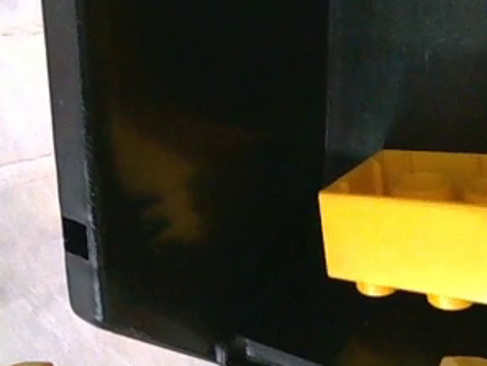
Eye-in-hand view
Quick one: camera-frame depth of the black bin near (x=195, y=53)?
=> 12.1 cm
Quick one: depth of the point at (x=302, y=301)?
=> 14.8 cm
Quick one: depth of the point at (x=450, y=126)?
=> 14.4 cm
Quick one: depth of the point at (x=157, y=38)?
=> 11.2 cm
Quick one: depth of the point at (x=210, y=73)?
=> 12.6 cm
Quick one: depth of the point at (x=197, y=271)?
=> 13.5 cm
